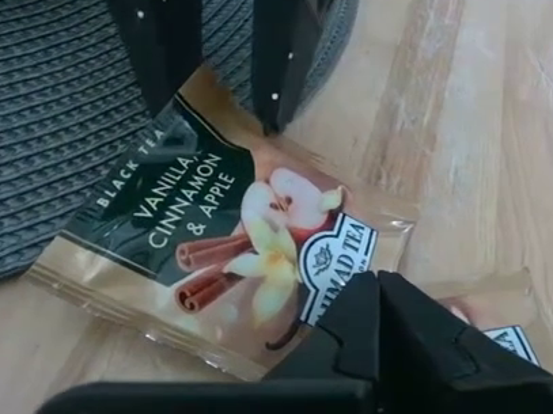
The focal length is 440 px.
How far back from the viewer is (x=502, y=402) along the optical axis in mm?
41

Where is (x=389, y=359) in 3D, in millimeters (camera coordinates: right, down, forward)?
(22, 30, 84)

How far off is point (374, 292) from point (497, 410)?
1.89 inches

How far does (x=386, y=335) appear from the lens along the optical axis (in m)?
0.084

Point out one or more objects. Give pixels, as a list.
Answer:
- grey mat [2,121]

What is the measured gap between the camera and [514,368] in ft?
0.189

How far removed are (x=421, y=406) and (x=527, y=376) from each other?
1.8 centimetres

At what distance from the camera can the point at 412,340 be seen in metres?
0.071

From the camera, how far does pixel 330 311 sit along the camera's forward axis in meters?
0.081

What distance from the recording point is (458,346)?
0.064 metres

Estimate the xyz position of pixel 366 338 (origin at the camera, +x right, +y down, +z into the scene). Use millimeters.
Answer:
(15, 21, 70)

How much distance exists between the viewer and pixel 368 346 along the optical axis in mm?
67

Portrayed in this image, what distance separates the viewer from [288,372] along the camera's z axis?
6.1 cm
